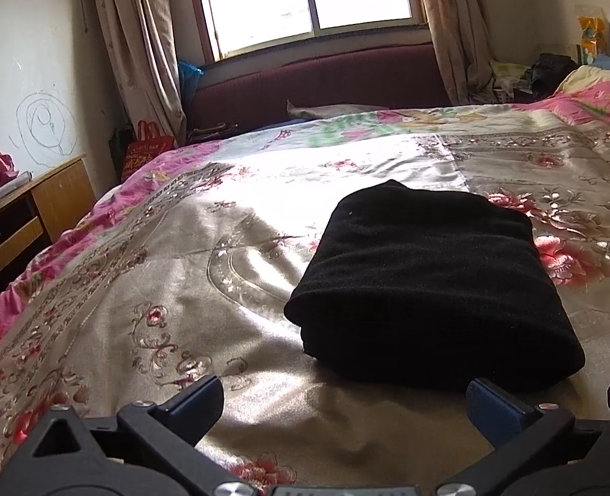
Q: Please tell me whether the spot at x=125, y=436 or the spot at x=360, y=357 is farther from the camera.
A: spot at x=360, y=357
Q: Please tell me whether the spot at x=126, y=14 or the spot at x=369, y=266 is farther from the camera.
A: spot at x=126, y=14
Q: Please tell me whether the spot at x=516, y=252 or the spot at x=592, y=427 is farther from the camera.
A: spot at x=516, y=252
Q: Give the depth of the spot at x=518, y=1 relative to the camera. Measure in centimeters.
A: 177.7
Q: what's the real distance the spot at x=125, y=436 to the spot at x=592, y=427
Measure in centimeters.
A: 12.0
